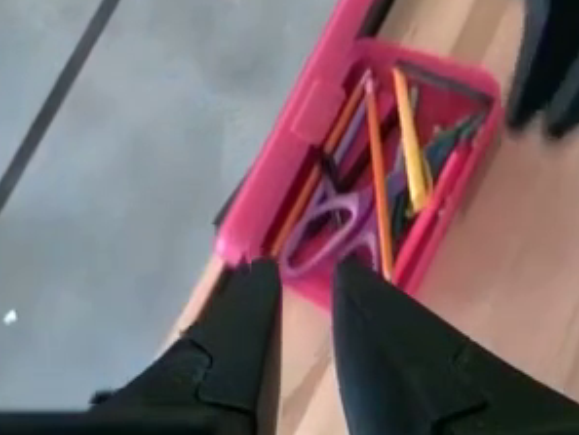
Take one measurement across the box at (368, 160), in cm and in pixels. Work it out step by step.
Physical size ≈ 22.5 cm
Endpoints: (296, 294), (428, 52)
Size in the image = √((428 - 296)² + (294 - 52)²) = 276 px
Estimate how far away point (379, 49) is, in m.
0.55
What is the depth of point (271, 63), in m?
1.64
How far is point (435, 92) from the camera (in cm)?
52.3
